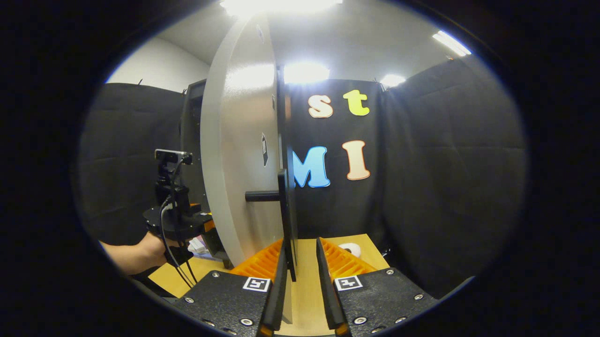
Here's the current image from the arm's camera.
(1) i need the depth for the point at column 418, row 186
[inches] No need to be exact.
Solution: ~27in
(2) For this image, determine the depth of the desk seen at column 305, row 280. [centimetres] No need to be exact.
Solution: ~47cm
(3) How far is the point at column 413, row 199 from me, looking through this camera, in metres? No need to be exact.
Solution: ~0.69m
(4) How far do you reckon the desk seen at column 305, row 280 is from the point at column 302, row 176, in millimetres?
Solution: ~684mm
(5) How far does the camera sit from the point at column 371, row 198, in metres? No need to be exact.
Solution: ~0.92m
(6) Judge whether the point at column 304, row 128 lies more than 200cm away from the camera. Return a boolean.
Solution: false
